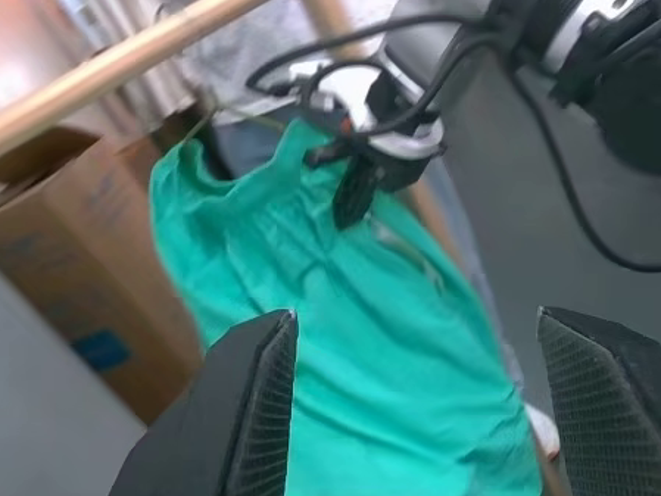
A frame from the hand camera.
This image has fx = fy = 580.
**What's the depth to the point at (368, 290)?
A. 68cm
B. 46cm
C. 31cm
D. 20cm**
B. 46cm

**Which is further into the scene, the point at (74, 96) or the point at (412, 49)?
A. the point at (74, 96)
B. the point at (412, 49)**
A. the point at (74, 96)

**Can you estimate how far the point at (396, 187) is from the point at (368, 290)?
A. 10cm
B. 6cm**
A. 10cm

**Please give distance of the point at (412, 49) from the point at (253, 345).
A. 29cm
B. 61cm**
A. 29cm

